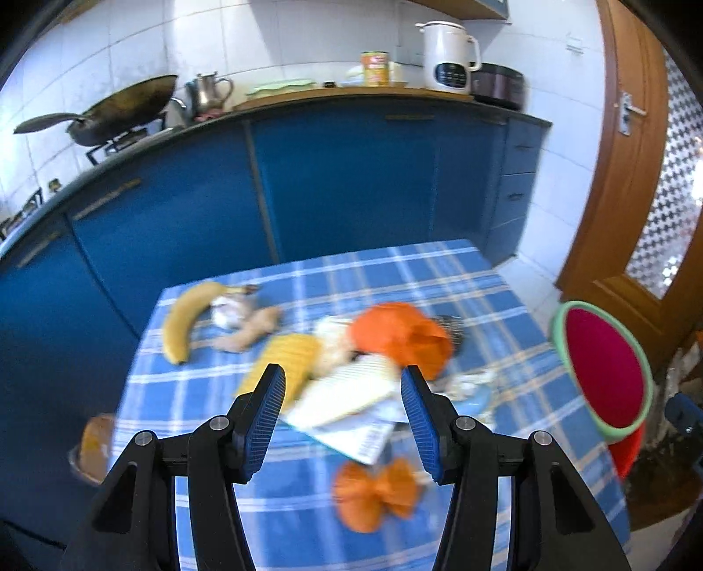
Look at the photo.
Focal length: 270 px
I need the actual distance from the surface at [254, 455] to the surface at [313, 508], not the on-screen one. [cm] The distance is about 15.8cm.
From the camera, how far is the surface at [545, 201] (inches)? Maybe 39.2in.
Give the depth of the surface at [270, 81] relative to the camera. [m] Maybe 0.694m.
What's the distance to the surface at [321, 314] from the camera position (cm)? About 33.7cm from the camera.
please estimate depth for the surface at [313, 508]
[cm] I'd estimate 17.5cm.
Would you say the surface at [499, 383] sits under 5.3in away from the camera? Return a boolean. False
